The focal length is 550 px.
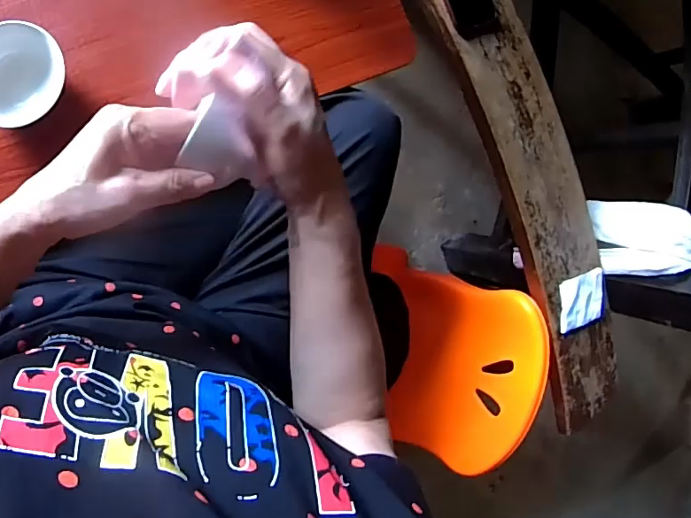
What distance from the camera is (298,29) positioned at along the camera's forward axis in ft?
1.77

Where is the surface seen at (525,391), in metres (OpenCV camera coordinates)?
(0.282, 0.201, 0.779)

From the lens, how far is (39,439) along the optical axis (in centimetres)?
22.7

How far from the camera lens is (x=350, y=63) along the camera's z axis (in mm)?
573

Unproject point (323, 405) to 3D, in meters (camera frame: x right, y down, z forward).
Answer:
(-0.012, 0.116, 0.425)

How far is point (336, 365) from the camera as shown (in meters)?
0.41

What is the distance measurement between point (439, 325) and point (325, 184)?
597 millimetres

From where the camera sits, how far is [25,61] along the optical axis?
41.5 centimetres

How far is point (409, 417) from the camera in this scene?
900 mm

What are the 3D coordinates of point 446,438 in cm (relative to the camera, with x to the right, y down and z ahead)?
(17.6, 28.4, 83.5)

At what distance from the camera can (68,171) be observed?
281 millimetres

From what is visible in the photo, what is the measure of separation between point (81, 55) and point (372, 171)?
12.40 inches

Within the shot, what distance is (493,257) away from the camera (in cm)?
111.8

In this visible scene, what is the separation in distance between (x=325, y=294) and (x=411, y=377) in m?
0.57

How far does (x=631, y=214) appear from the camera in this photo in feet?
2.64
